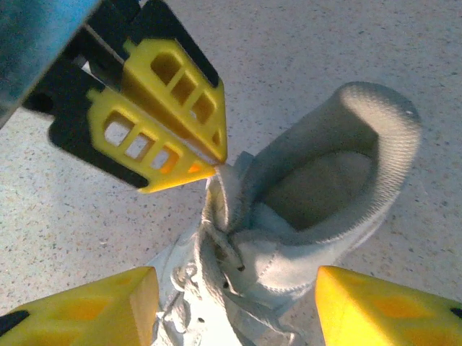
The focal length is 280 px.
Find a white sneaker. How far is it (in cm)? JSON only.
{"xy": [294, 205], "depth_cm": 22.4}
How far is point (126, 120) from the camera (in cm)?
10.0
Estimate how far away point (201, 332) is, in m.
0.141
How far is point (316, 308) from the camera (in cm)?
20.5
